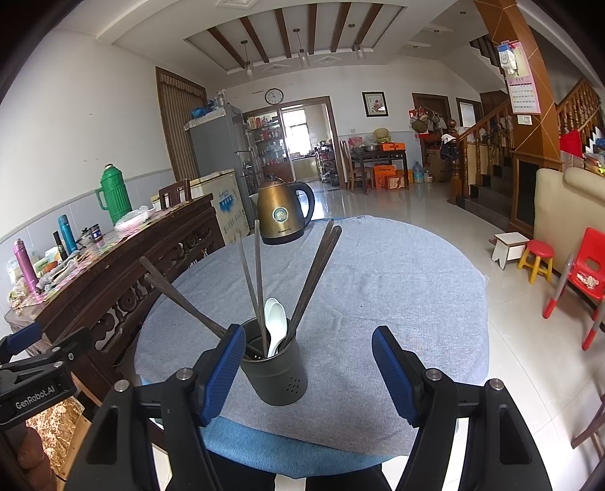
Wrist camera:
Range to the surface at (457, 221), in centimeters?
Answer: around 217.3 cm
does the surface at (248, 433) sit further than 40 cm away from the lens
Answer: no
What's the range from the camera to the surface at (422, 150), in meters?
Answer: around 4.062 m
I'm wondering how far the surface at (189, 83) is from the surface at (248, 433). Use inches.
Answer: around 159.4 in
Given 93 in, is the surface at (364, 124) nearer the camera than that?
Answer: no
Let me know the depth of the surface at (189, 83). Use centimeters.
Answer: around 236.6 cm
